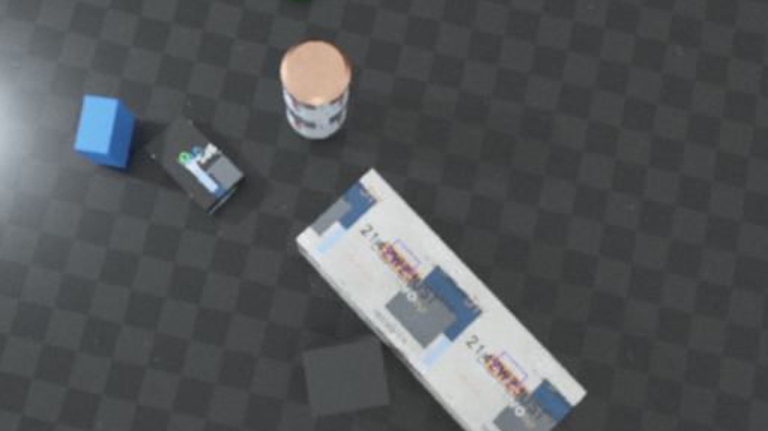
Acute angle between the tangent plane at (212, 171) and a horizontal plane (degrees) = 0
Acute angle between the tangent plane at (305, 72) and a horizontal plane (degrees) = 0
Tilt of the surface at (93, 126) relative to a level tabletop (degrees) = 0
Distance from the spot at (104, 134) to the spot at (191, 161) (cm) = 7.9
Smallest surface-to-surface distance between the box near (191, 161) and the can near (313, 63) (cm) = 6.3
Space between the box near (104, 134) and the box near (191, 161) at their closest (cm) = 1.9
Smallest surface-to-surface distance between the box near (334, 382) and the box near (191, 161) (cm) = 14.4
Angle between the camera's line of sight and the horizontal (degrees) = 82
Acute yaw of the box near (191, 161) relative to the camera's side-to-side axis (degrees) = 45
